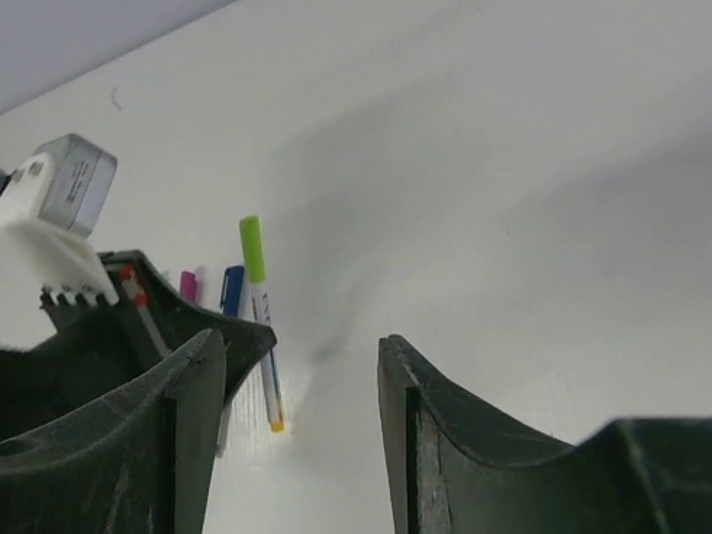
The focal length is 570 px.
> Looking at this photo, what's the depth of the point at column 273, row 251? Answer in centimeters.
43.6
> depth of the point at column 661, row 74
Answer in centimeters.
37.7
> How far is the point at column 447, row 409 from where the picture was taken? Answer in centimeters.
9.0
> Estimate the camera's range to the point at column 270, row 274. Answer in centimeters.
42.9
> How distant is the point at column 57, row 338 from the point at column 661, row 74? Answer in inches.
15.3
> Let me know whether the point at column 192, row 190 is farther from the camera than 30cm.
yep
